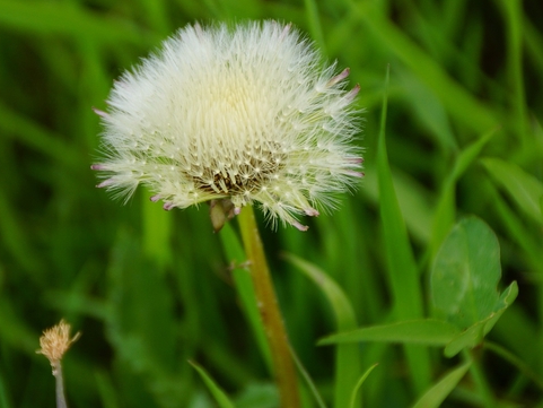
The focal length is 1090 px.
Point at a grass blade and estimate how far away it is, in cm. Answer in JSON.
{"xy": [399, 258], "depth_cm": 17.1}
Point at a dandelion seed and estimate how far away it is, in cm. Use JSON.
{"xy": [233, 122], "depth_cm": 15.0}
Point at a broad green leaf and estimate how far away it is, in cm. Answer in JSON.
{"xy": [400, 333], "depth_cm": 15.7}
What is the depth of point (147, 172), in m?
0.157
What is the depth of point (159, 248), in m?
0.211
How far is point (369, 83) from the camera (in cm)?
22.7
